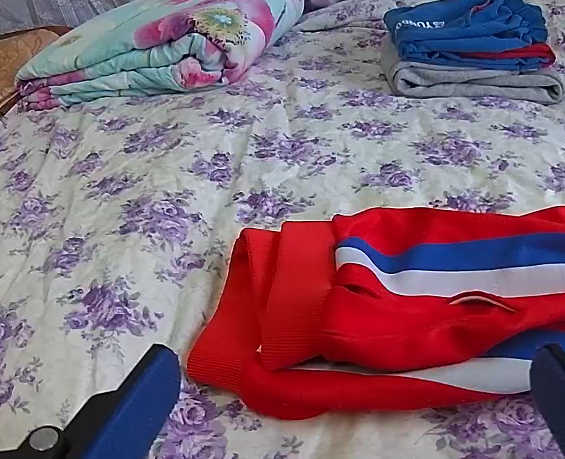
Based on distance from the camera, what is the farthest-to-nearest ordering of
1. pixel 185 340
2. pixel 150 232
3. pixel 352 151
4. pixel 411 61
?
pixel 411 61 → pixel 352 151 → pixel 150 232 → pixel 185 340

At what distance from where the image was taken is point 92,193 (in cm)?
36.6

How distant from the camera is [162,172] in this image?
1.220 feet

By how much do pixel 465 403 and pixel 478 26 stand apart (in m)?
0.473

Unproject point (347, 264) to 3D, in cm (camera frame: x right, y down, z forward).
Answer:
(3.4, 1.9, 22.5)

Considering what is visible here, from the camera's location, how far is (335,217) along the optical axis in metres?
0.269

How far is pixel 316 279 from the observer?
0.736 ft

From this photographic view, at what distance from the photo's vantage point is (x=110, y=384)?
0.646ft

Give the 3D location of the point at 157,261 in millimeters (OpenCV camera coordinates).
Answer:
(-84, 21, 276)

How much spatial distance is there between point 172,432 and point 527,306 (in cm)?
17.8

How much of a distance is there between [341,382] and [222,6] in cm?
57.3

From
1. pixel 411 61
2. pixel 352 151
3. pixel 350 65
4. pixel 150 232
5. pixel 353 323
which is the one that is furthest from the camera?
pixel 350 65

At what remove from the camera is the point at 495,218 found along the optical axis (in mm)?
238

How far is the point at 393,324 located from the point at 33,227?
314 mm

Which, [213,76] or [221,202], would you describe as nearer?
[221,202]

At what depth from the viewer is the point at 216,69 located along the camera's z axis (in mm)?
557

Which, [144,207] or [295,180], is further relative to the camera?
[295,180]

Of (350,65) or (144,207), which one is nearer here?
(144,207)

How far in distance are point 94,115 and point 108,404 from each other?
0.534 metres

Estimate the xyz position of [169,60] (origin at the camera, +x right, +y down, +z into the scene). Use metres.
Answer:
(-0.166, -0.234, 0.557)

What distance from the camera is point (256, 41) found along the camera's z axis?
0.590m

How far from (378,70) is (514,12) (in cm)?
22.4

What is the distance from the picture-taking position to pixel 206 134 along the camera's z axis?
0.427 metres
